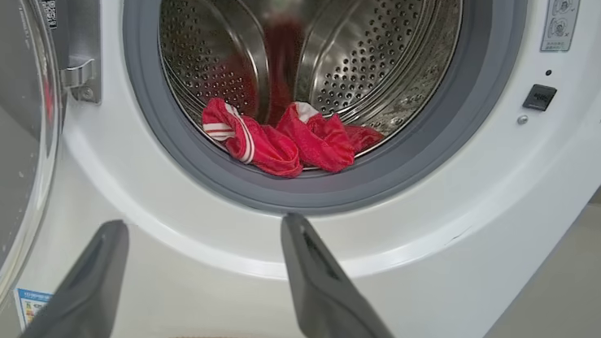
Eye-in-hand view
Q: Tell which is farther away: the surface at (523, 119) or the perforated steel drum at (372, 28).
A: the perforated steel drum at (372, 28)
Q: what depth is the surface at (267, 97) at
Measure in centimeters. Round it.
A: 69 cm
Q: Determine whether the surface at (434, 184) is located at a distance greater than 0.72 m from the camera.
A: no
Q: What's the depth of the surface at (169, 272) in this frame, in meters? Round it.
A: 0.43 m
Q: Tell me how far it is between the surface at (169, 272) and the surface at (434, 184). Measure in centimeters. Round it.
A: 29 cm
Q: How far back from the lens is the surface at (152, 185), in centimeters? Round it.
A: 38 cm
